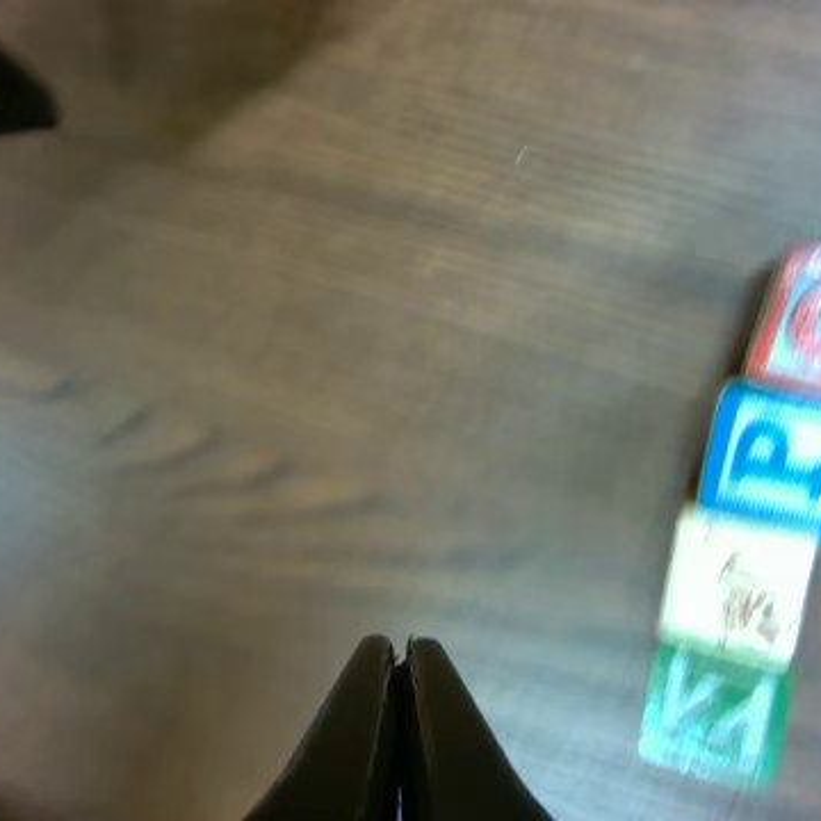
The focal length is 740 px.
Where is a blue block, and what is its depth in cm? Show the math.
Position in the image: (785, 445)
Opposite edges: (768, 523), (799, 394)
Apparent size = sqrt((799 - 768)**2 + (523 - 394)**2) = 133 px
Real size ~ 2.9 cm
Distance from the camera = focal length * real size / apparent size = 740 * 2.9 / 133 = 16.1 cm
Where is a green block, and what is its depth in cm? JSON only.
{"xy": [714, 719], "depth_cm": 17.2}
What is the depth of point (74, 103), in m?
0.270
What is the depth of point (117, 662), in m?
0.285
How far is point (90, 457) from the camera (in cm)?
28.1
